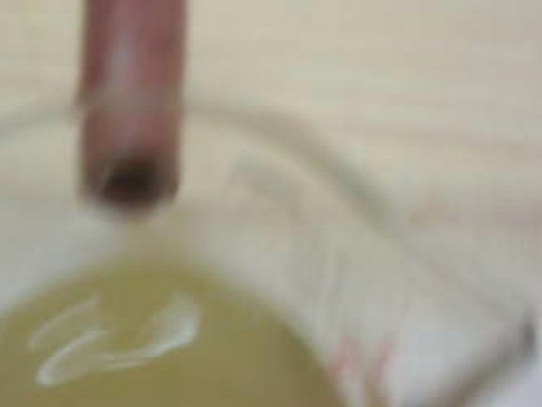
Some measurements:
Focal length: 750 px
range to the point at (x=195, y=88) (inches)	7
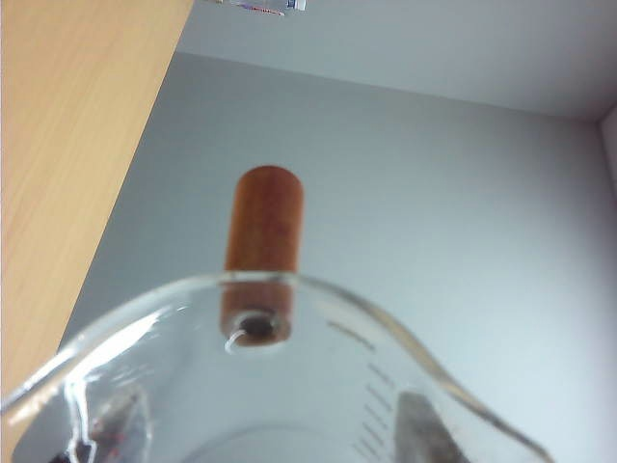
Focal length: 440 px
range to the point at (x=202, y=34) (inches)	89
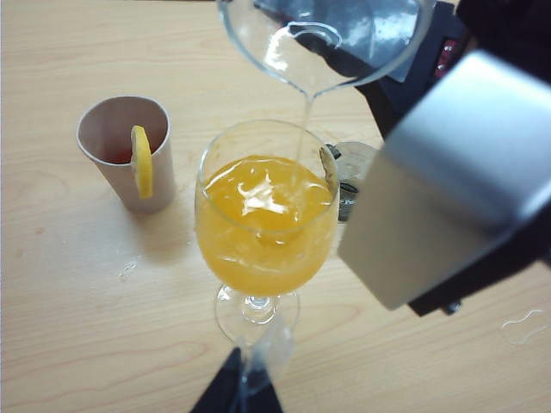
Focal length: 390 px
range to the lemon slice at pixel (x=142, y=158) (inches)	11
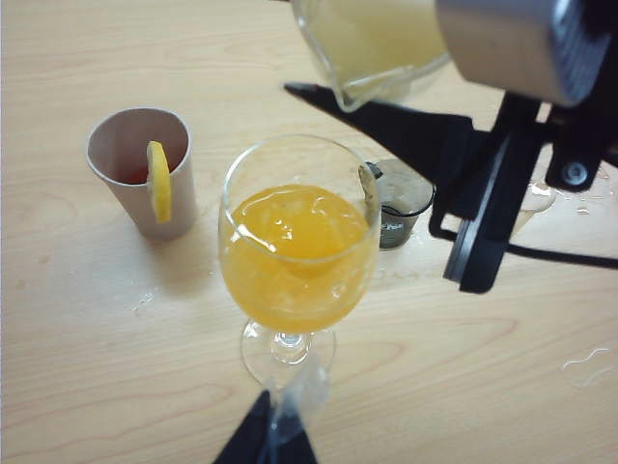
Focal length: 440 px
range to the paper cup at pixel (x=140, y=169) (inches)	15
